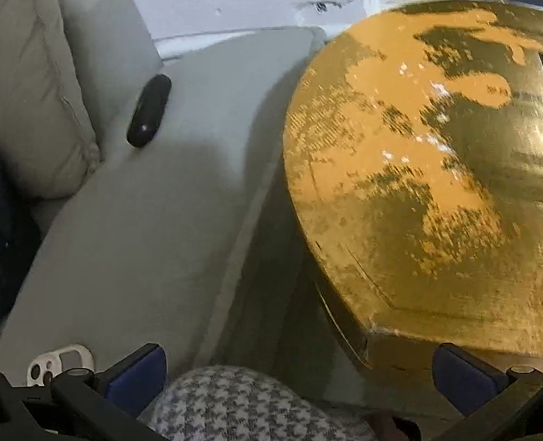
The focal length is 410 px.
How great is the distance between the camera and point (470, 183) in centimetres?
20.0

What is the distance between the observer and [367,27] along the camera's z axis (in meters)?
0.29

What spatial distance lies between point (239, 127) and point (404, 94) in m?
0.19

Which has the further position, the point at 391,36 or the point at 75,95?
the point at 75,95

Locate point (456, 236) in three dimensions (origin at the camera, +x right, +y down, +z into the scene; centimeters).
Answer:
(9.0, 0.7, 18.6)

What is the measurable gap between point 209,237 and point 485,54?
26.0 cm

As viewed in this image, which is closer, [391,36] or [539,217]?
[539,217]

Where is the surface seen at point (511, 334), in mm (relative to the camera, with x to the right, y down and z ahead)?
(106, 50, 155)

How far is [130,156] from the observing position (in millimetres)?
419

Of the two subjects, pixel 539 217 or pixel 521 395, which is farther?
pixel 539 217

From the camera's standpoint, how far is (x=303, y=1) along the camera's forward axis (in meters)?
0.50

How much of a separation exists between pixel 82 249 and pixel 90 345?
0.346 feet

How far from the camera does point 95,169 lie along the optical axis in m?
0.50

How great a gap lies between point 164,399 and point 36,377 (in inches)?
6.11

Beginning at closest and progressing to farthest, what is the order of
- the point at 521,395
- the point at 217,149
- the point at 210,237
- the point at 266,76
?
the point at 521,395 < the point at 210,237 < the point at 217,149 < the point at 266,76

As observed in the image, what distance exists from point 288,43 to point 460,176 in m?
0.33

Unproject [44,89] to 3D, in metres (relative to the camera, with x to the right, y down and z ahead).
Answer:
(-0.277, -0.160, 0.426)

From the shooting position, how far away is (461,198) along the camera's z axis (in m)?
0.20

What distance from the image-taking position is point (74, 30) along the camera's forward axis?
0.48m

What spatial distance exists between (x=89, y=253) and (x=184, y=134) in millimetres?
150

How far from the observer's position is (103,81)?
1.756ft

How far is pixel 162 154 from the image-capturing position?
39.8 cm

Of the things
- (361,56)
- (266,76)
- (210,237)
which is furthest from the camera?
(266,76)
